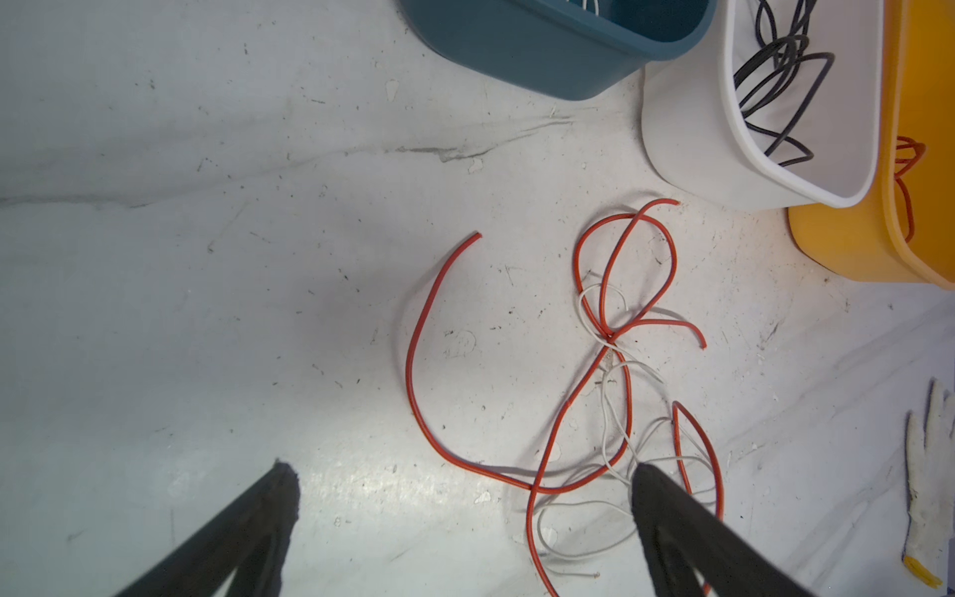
From the wrist camera view, how far is the yellow bin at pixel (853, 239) from the fingertips, in cm?
Around 35.5 cm, I'd say.
